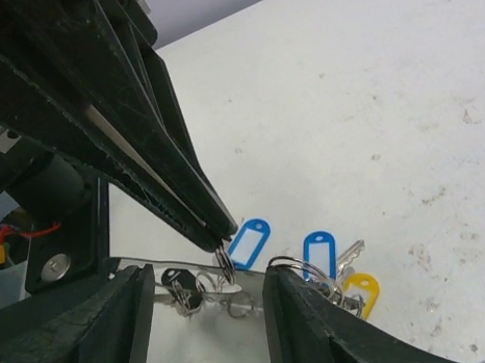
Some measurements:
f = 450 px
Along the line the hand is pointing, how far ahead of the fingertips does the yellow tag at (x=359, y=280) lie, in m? 0.078 m
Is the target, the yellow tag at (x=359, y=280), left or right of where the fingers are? Right
